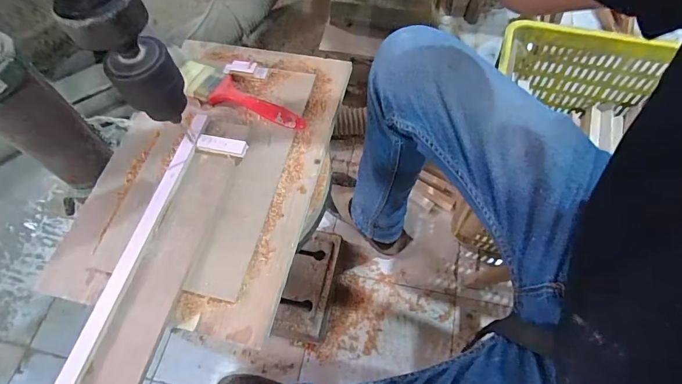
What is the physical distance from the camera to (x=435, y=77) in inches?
17.38

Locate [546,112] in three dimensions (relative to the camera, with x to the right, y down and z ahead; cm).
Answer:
(23.2, -9.0, 42.6)

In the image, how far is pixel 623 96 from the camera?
2.818 feet

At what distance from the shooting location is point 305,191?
1.380 feet

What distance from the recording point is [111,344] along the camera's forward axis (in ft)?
1.126

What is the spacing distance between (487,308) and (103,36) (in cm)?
80.6

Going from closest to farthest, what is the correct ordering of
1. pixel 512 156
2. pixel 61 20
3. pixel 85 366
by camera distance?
pixel 61 20
pixel 85 366
pixel 512 156

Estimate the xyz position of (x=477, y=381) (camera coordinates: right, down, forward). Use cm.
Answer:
(12.7, 17.6, 35.0)

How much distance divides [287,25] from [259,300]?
41.96 inches

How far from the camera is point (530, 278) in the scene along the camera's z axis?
41.1 centimetres

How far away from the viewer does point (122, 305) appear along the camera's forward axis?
360mm

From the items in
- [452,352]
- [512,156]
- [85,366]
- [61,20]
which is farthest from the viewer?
[452,352]

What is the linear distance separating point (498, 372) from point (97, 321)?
0.380m

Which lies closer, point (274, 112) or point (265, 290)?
point (265, 290)

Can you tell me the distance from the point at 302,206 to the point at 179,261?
0.135 meters

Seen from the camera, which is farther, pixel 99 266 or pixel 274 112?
pixel 274 112

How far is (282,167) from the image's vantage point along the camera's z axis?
17.01 inches

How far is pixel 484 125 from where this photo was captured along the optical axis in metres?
0.436

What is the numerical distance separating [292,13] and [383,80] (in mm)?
898

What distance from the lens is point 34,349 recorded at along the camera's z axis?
2.645ft

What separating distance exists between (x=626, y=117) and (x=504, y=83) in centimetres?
63.4

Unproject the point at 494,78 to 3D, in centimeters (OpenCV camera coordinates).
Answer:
(17.5, -12.9, 43.1)
